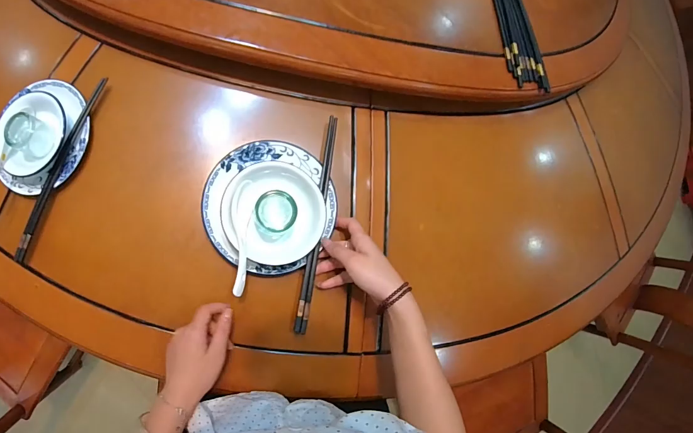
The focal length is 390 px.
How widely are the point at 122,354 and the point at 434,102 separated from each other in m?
0.547

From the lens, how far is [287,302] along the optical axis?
47.8 centimetres

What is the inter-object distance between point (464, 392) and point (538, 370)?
0.877 ft

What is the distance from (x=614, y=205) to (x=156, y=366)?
84.4 centimetres

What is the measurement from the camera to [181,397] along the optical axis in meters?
0.338

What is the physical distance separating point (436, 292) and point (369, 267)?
16.4cm

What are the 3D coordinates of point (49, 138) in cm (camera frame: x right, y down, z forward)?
(-38.1, -11.5, 39.0)

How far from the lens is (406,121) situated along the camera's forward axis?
0.531 metres

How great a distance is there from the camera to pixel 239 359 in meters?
0.449

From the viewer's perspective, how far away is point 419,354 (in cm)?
38.8

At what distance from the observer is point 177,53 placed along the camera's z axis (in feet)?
1.423

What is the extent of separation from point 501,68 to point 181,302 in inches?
21.50

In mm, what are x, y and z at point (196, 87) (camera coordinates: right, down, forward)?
(-191, -175, 465)

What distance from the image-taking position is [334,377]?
486mm

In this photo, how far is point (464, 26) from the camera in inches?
19.30

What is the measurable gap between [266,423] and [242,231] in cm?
21.7

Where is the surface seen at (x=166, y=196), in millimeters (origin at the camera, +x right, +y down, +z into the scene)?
(-222, -28, 445)

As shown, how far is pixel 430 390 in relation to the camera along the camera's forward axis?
0.375m
